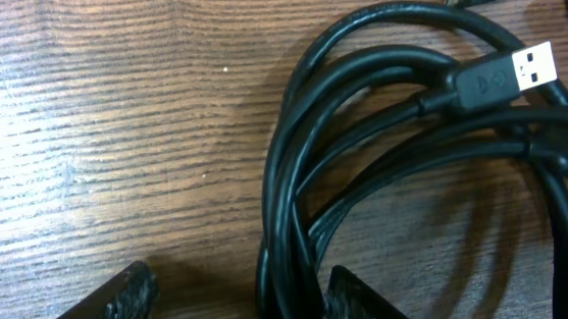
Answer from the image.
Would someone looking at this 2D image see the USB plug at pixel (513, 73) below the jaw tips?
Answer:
no
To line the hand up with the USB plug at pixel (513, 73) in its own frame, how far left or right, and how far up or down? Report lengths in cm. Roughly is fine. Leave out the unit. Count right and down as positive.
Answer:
(8, -5)
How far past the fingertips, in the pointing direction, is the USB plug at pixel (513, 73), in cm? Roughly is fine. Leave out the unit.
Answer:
3
